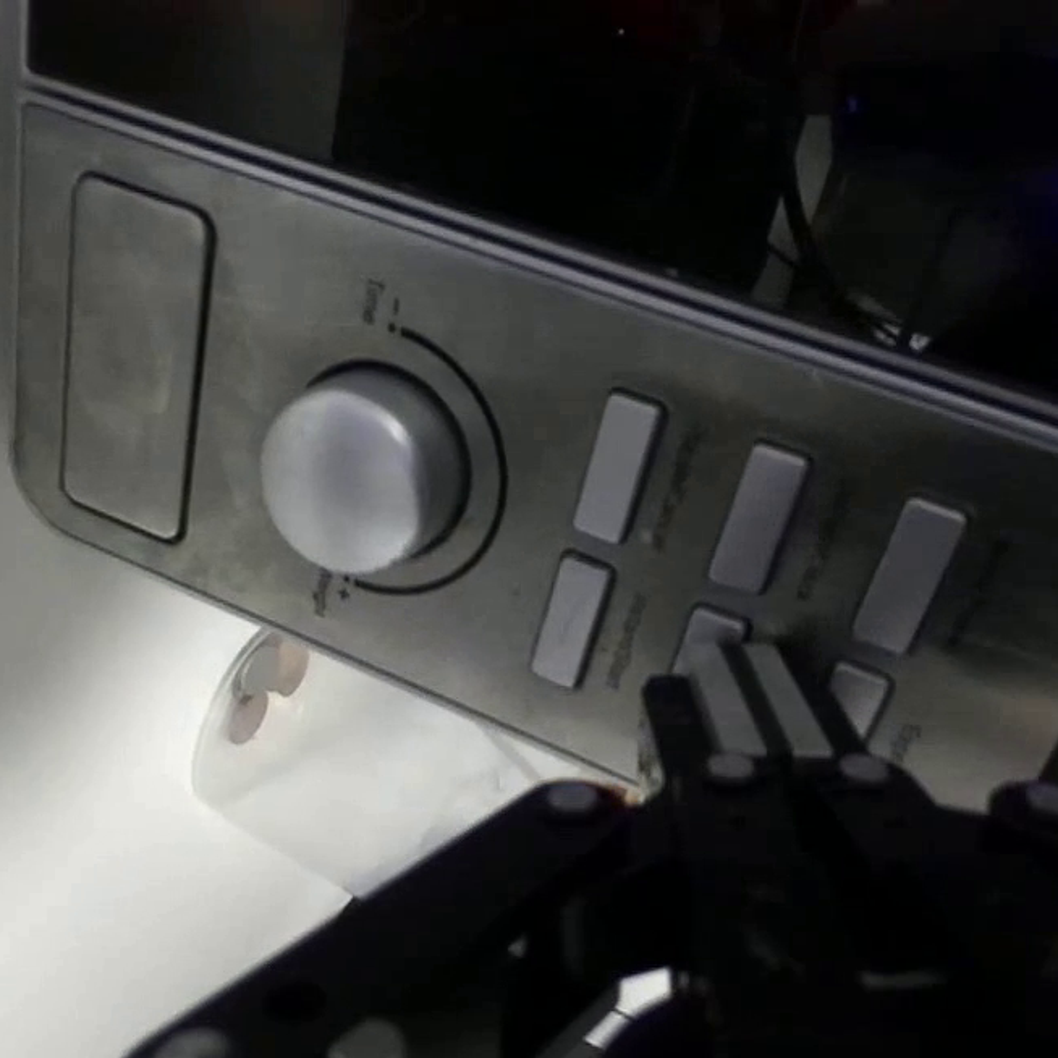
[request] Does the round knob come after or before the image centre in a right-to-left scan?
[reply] after
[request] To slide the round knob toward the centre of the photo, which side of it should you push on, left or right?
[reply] left
